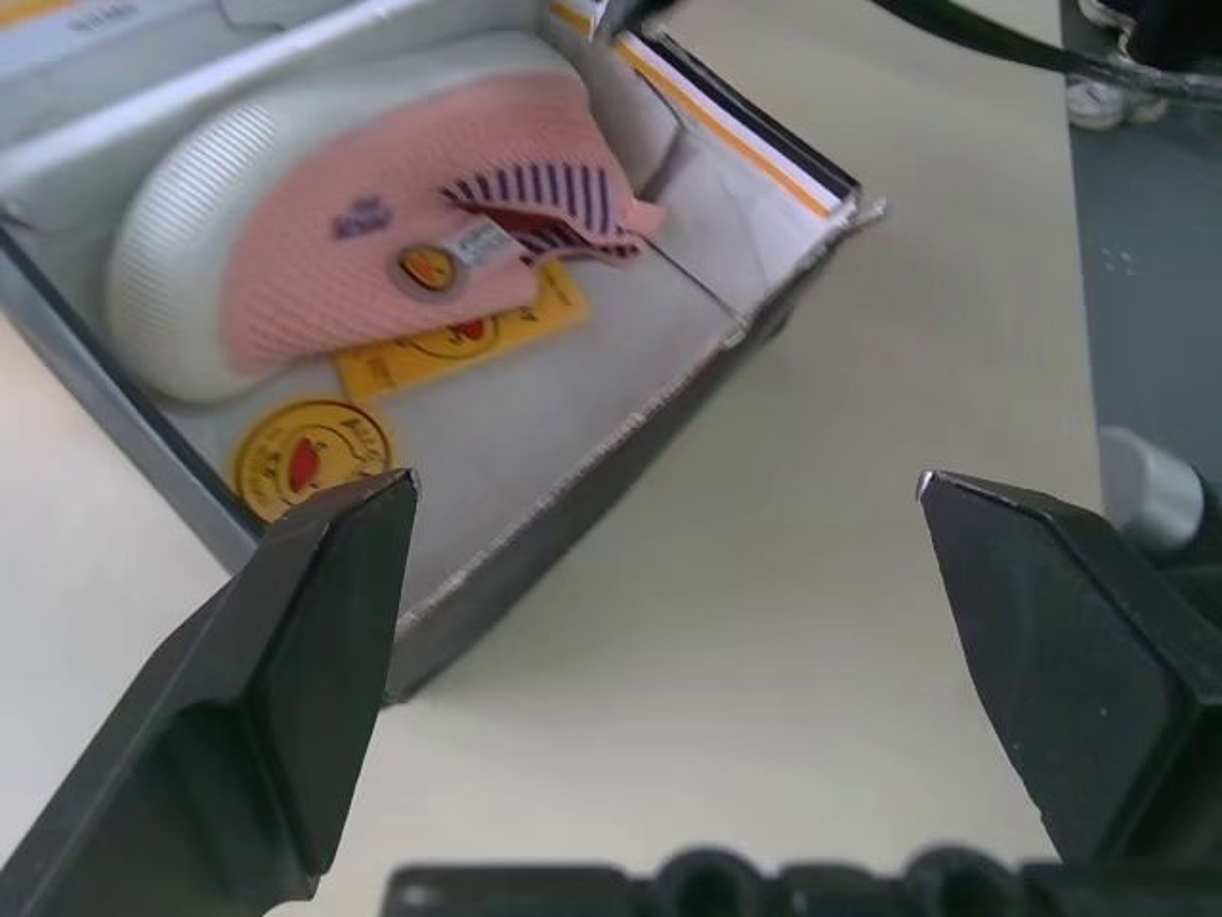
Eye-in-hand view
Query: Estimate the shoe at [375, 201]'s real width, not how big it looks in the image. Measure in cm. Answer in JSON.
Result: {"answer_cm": 6.7}
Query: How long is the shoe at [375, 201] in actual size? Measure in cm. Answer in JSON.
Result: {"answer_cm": 13.9}
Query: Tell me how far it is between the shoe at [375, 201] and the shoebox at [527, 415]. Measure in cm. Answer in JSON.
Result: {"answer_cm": 7.1}
